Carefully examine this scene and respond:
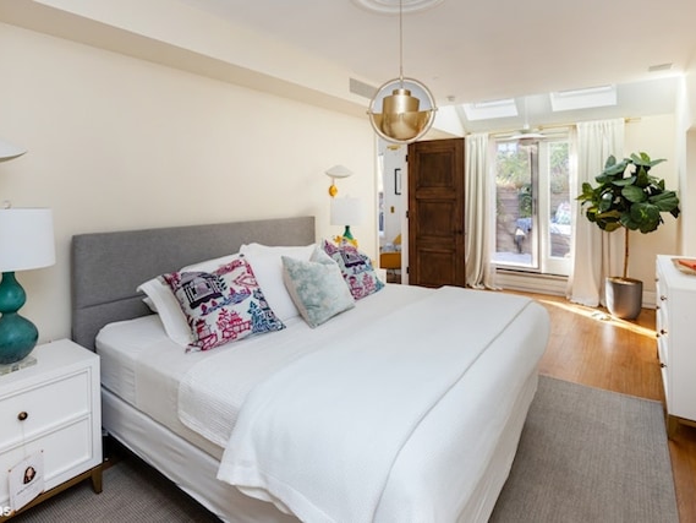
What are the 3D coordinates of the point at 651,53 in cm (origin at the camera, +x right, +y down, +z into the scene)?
(245, -168, 340)

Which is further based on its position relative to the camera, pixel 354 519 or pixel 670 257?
pixel 670 257

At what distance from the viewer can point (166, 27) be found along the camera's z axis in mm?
2469

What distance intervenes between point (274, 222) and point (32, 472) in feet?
7.59

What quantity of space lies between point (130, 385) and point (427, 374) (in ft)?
4.82

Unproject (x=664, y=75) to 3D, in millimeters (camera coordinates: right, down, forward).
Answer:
(3025, -1777, 4012)

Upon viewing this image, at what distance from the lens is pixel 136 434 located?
2077 mm

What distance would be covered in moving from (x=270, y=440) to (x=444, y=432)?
1.85ft

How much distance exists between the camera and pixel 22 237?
1790 mm

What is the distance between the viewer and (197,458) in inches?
69.6

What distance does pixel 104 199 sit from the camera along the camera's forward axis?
2.57 meters

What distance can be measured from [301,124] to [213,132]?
1.02 meters

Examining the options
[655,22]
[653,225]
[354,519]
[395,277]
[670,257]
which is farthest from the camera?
[395,277]

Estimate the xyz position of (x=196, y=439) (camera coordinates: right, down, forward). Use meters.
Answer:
(-0.63, 0.74, 1.75)

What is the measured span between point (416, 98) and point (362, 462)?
5.40ft

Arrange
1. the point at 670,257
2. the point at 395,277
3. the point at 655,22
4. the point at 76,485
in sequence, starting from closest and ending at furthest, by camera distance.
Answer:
the point at 76,485 → the point at 655,22 → the point at 670,257 → the point at 395,277

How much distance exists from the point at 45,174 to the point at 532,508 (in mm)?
3025

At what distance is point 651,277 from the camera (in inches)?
205

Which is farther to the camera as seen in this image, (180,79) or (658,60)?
(658,60)

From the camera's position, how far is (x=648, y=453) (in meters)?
2.35

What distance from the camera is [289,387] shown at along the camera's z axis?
154cm

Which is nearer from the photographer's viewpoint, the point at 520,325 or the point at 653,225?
the point at 520,325

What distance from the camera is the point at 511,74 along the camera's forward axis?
154 inches
